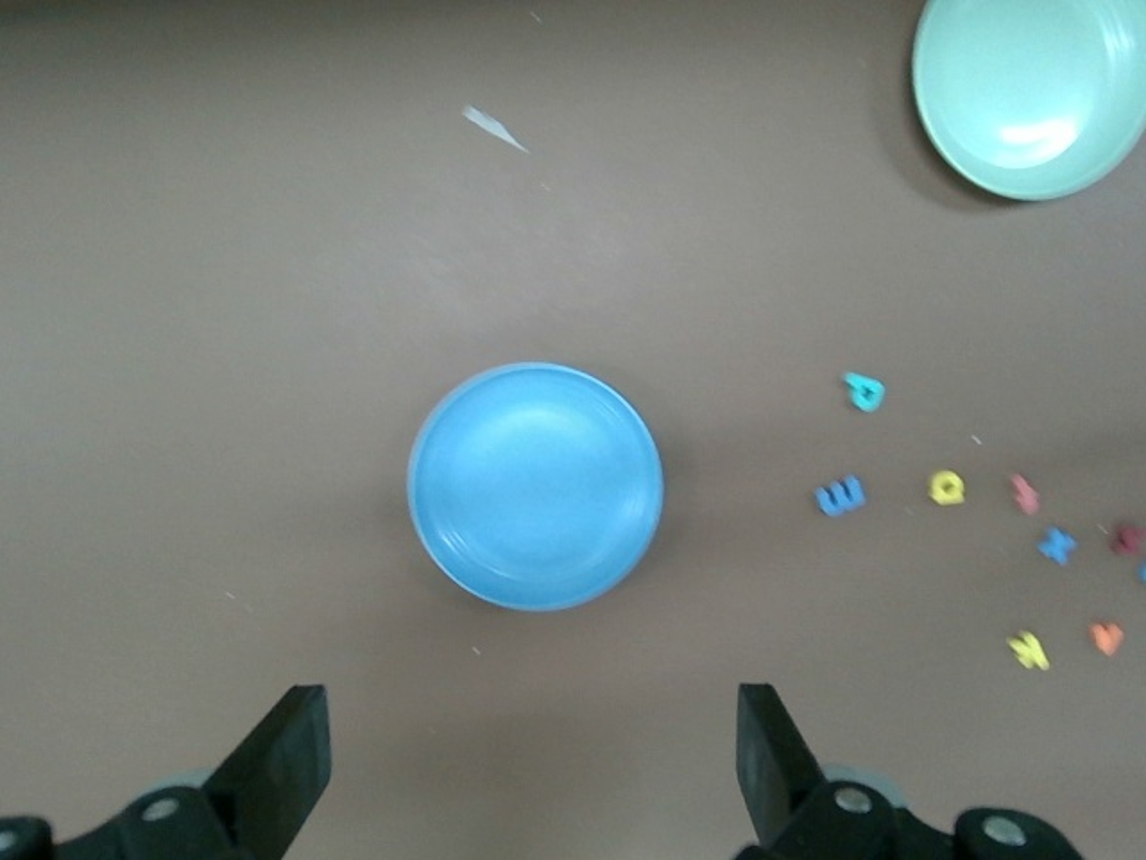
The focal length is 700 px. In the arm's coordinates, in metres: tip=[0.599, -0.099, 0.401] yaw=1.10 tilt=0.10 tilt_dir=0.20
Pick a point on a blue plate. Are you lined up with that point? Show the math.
Blue plate: at (538, 484)
Going straight down, the gripper lands at: (533, 431)
Offset right in the image ≈ 0.003 m
Offset up in the image ≈ -0.042 m
Image right, in the arm's axes = (cos(yaw), sin(yaw)) = (cos(1.10), sin(1.10)) = (0.454, 0.891)
Image up, in the arm's axes = (-sin(yaw), cos(yaw)) = (-0.891, 0.454)
Move = offset right × image right + offset up × image up = 0.003 × (0.454, 0.891) + (-0.042) × (-0.891, 0.454) = (0.039, -0.016) m
Target = tip + move = (0.599, -0.099) + (0.039, -0.016) = (0.638, -0.115) m
Length of the move = √(0.039² + (-0.016)²) = 0.042 m
Lined up (within 0.02 m)? 0.042 ≥ 0.02, so no
